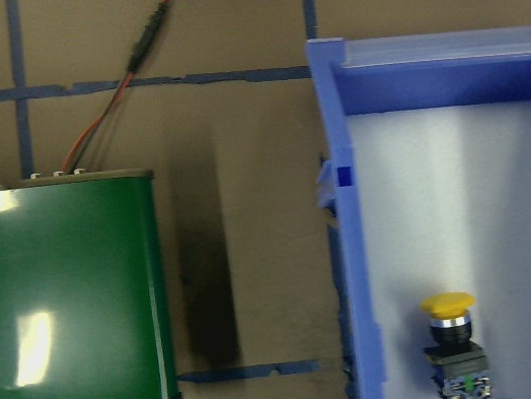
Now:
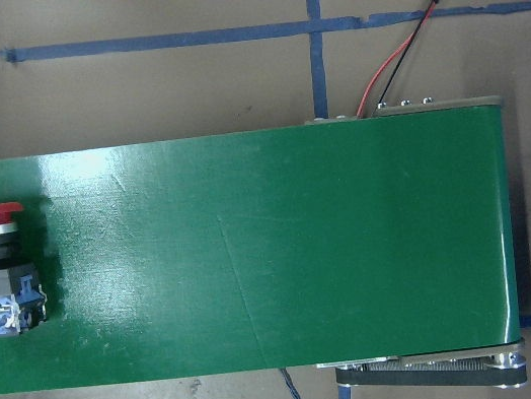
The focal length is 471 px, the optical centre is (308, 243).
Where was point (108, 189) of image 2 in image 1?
out of view
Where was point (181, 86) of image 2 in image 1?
out of view
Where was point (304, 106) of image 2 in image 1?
[11, 167]
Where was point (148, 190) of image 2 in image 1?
out of view
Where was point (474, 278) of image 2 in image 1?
[121, 342]
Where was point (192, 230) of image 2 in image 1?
out of view
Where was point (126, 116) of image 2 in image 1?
out of view
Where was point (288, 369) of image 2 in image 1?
out of view
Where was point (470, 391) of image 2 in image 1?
out of view
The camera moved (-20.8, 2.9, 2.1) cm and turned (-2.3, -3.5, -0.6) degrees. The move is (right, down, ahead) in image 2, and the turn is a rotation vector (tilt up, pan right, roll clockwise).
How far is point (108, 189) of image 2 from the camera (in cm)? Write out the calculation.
In image 1: out of view, so can't triangulate
Depth by eye ≈ 29.7 cm
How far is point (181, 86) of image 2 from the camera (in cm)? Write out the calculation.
In image 1: out of view, so can't triangulate
Depth by eye ≈ 36.2 cm
